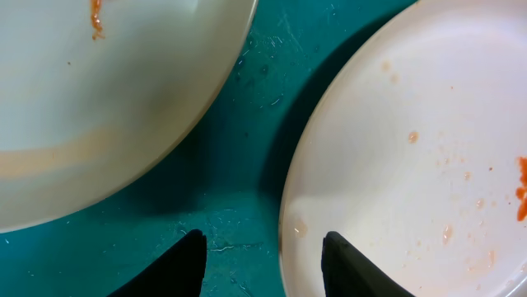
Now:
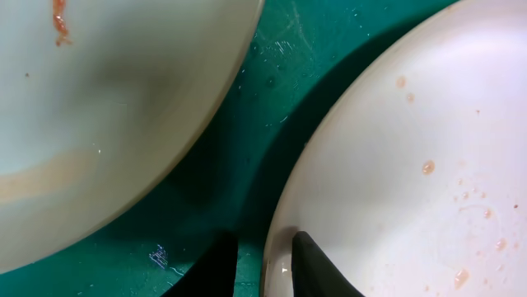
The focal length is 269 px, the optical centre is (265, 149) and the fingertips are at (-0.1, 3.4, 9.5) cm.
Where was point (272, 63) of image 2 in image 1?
[266, 54]
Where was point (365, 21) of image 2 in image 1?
[342, 19]
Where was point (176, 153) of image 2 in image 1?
[187, 127]
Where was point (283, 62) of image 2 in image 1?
[275, 53]
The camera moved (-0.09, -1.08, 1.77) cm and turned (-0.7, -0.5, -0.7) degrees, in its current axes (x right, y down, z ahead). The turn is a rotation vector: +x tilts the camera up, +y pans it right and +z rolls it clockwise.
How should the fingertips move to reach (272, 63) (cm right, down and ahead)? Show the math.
Same point in image 1: (266, 54)
Lens distortion: small
Corrected for the turn = (266, 54) rotated by (0.7, 0.5, 0.7) degrees = (270, 50)
Shift in y = 50 − 63 = -13 px
Pixels from centre = 50 − 149 = -99 px
Depth = (focal length × move down − pixels from centre × move ahead) ÷ shift = (269 × (-1.08) − (-99) × 1.77) ÷ (-13) = (-290.52 − (-175.23)) ÷ (-13) = -115.29 ÷ (-13) = 8.9 cm
Right of the camera = (x − centre x) × depth ÷ focal length = (272 − 265) × 8.9 ÷ 269 = 0.2 cm
Down from the camera = (y − centre y) × depth ÷ focal length = (63 − 149) × 8.9 ÷ 269 = -2.8 cm
Offset = (right, down, depth) − fingertips = (0.2, -2.8, 8.9) − (-0.1, 3.4, 9.5) = (0.3, -6.2, -0.6) cm
Would the fingertips close on that exact spot? no
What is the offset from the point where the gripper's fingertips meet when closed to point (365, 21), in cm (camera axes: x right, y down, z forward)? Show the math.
Same point in image 1: (342, 19)
Lens distortion: small
Corrected for the turn = (342, 19) rotated by (0.7, 0.5, 0.7) degrees = (347, 16)
Shift in x = 347 − 365 = -18 px
Pixels from centre = 347 − 265 = 82 px
Depth = (focal length × move right − pixels from centre × move ahead) ÷ shift = (269 × (-0.09) − 82 × 1.77) ÷ (-18) = (-24.21 − 145.14) ÷ (-18) = -169.35 ÷ (-18) = 9.4 cm
Right of the camera = (x − centre x) × depth ÷ focal length = (365 − 265) × 9.4 ÷ 269 = 3.5 cm
Down from the camera = (y − centre y) × depth ÷ focal length = (21 − 149) × 9.4 ÷ 269 = -4.5 cm
Offset = (right, down, depth) − fingertips = (3.5, -4.5, 9.4) − (-0.1, 3.4, 9.5) = (3.6, -7.9, -0.1) cm
Would the fingertips close on that exact spot? no
